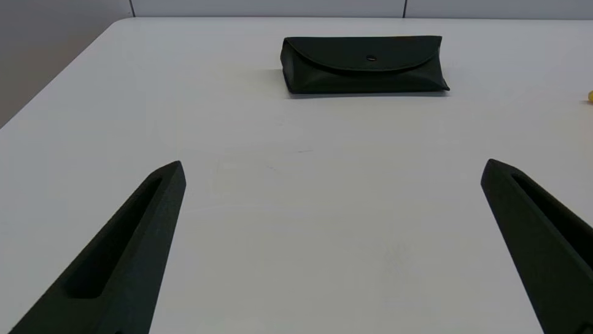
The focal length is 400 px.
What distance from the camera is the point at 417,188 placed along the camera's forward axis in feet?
0.965

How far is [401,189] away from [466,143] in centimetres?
9.2

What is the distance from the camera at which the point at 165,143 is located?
0.347m

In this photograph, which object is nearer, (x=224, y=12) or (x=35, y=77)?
(x=224, y=12)

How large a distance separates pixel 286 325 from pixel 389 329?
0.055 metres

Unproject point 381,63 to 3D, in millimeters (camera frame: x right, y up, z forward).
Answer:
(85, 103, 399)

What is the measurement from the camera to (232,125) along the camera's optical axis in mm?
369

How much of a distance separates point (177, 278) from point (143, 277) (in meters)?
0.159

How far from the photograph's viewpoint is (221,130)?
1.192 ft

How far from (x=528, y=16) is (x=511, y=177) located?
60.6 centimetres

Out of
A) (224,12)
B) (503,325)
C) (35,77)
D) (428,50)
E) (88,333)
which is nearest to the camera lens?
(88,333)

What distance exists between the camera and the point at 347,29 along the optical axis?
0.562 metres

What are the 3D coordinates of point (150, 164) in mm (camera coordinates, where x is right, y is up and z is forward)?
(-118, 2, 325)

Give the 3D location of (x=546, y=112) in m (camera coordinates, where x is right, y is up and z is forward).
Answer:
(0.244, 0.053, 0.380)

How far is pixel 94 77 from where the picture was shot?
0.454 meters

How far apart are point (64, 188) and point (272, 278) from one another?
0.183 metres

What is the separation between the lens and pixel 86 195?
29.6 cm

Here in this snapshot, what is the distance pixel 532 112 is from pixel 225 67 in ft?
1.079

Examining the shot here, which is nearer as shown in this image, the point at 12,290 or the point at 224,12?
the point at 12,290

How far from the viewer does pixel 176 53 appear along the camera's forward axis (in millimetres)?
505

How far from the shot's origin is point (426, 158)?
0.323 metres

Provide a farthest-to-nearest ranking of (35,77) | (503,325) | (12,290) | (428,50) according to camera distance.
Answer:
(35,77) → (428,50) → (12,290) → (503,325)

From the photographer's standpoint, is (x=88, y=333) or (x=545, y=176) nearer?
(x=88, y=333)
